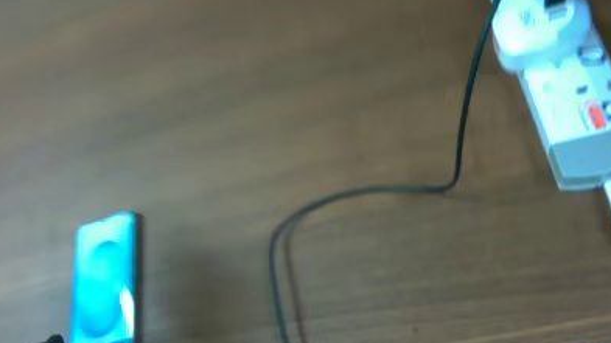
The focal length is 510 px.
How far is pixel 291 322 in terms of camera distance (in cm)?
40.6

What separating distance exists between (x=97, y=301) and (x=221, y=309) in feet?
0.419

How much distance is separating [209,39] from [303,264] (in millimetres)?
309

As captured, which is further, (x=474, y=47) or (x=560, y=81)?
(x=474, y=47)

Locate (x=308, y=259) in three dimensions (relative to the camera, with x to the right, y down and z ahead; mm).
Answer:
(3, 75, 426)

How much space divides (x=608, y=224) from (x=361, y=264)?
0.185m

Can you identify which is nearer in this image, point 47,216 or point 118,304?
point 118,304

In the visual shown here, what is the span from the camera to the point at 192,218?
1.596ft

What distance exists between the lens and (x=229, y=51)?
0.574 meters

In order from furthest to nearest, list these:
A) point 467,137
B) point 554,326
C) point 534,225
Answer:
point 467,137
point 534,225
point 554,326

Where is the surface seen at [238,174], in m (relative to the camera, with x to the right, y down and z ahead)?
(-0.064, 0.003, 0.491)

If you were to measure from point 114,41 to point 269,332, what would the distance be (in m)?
0.445

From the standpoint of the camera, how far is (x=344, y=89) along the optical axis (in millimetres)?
497

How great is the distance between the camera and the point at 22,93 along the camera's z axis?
671 millimetres

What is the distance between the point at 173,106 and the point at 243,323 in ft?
0.866

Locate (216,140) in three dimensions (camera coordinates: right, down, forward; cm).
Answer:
(-9.0, -3.1, 52.0)

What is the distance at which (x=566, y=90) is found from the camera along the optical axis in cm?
39.0

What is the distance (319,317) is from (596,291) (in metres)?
0.202

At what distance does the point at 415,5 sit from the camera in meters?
0.514

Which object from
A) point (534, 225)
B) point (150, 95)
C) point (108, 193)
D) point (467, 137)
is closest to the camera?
point (534, 225)

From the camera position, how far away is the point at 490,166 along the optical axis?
41.0 cm

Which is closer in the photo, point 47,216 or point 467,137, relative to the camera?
point 467,137

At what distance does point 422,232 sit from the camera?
1.325ft
